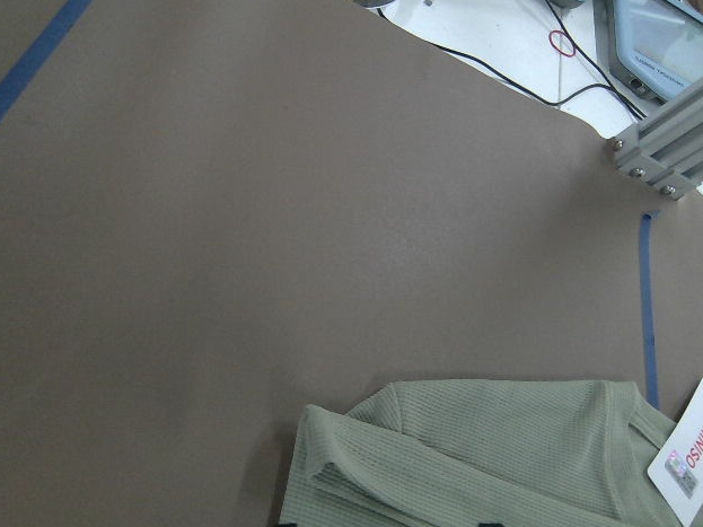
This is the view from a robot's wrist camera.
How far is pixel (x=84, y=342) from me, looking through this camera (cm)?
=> 21.5 cm
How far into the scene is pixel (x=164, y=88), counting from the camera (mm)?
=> 279 mm
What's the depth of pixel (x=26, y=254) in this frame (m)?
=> 0.220 m
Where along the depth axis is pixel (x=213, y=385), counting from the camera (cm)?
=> 22.8 cm
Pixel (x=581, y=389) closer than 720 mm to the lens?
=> yep
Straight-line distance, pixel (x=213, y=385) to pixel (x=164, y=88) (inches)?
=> 6.3 in
